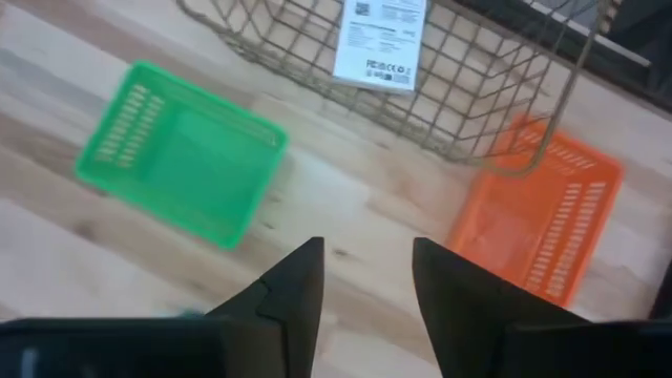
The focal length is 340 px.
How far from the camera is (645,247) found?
0.36 metres

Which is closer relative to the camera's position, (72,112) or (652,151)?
(72,112)

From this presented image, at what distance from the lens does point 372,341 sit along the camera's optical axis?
1.117 feet

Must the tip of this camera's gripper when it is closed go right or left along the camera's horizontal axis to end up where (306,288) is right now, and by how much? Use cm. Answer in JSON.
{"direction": "left", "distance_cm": 1.7}

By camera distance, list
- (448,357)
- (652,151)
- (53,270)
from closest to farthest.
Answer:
(448,357), (53,270), (652,151)

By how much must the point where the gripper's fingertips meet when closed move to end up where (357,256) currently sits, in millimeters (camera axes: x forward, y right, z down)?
(237, 10, 48)

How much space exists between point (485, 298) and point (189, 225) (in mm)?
267

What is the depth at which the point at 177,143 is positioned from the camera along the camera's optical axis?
1.130 ft

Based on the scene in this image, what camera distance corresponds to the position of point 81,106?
1.125ft

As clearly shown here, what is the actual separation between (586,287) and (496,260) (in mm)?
106

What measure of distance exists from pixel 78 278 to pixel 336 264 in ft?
0.83

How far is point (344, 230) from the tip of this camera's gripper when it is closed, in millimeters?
240

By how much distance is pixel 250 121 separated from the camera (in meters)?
0.30

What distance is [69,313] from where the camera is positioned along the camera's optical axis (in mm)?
327

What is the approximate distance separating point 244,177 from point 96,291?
7.15 inches

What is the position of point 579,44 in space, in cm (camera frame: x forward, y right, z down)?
(36.4, 26.2, -15.9)

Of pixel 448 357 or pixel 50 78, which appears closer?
pixel 448 357

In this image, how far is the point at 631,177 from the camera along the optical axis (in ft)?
1.20

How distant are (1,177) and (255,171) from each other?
0.25m

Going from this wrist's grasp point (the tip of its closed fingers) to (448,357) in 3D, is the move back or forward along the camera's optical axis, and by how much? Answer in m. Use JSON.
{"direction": "back", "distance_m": 0.029}

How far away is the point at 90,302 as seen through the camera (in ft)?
1.08

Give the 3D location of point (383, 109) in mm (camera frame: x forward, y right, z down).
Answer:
(348, 48, -84)

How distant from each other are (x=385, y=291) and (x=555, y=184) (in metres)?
0.21

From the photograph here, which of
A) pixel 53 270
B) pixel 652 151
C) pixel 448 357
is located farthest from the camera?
pixel 652 151

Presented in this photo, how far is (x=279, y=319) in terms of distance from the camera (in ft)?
0.19

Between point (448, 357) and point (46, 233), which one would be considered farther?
point (46, 233)

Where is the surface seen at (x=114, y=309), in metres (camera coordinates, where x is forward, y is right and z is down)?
(0.330, -0.217, 0.116)
